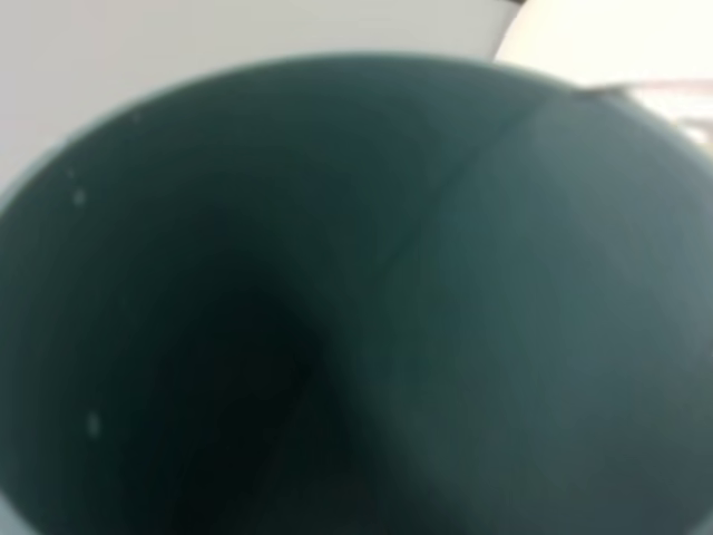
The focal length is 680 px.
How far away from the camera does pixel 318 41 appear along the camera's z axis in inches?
14.74

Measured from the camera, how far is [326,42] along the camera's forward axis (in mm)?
376
